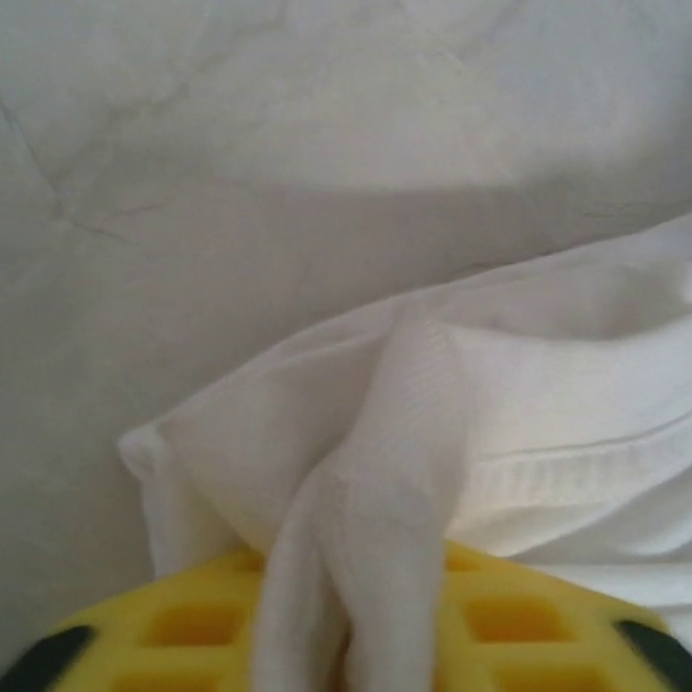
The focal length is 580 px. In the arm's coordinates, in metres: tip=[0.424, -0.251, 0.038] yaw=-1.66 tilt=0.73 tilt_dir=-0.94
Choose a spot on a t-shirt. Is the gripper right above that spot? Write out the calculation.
T-shirt: at (385, 435)
Where the gripper would land: (310, 542)
Gap right in the picture ≈ -0.001 m
Gap up in the picture ≈ 0.022 m
Picture right, in the arm's axes = (cos(yaw), sin(yaw)) = (cos(-1.66), sin(-1.66)) = (-0.089, -0.996)
Picture up, in the arm's axes = (-sin(yaw), cos(yaw)) = (0.996, -0.089)
Move = gap right * picture right + gap up * picture up = -0.001 * (-0.089, -0.996) + 0.022 * (0.996, -0.089) = (0.022, -0.001) m
New position = tip + move = (0.424, -0.251) + (0.022, -0.001) = (0.446, -0.252) m
Length of the move = sqrt(0.022^2 + (-0.001)^2) = 0.022 m
Lined up (within 0.02 m)? 0.022 >= 0.02, so no
